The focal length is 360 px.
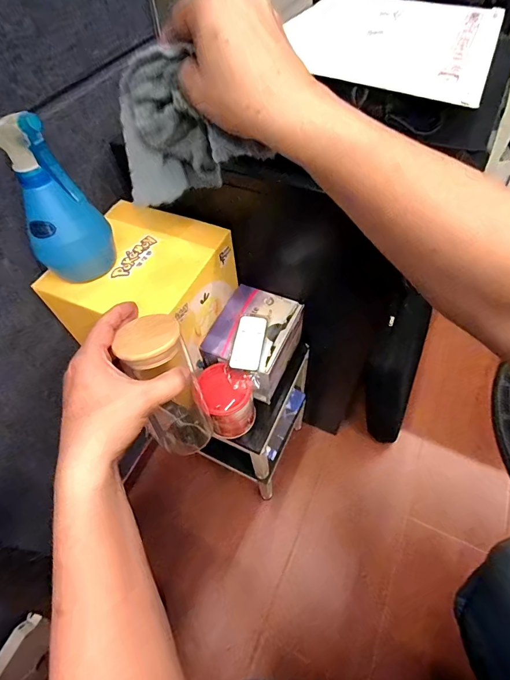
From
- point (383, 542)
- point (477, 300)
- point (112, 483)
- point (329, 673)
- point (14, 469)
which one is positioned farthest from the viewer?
point (383, 542)

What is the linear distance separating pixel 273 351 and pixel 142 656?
0.33 metres

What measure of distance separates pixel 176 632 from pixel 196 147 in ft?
2.57

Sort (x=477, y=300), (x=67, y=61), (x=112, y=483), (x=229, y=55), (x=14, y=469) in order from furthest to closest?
(x=14, y=469) → (x=67, y=61) → (x=112, y=483) → (x=477, y=300) → (x=229, y=55)

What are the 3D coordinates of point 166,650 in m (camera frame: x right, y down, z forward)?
(-0.068, 0.237, 0.273)

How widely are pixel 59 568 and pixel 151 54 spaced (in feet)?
1.32

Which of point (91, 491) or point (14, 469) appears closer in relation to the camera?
point (91, 491)

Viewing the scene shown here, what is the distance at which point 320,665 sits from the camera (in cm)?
66.6

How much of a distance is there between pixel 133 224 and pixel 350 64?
0.32 meters

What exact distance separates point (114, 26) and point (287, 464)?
83.0 cm

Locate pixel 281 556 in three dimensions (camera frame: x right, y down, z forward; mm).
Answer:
(56, 464, 764)

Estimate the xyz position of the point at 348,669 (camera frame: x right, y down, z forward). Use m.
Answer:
(0.173, 0.612, 0.662)

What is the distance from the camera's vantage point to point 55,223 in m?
0.37

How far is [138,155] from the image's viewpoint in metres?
0.35

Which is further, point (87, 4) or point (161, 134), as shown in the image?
point (87, 4)

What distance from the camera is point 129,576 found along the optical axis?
273 mm

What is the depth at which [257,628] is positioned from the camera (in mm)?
690

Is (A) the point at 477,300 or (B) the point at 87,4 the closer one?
(A) the point at 477,300

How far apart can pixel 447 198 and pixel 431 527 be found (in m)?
0.79

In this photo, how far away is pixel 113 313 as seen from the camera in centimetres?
35.2

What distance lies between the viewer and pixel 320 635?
0.69m

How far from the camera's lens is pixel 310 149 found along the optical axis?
9.45 inches

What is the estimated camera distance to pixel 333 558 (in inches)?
30.02
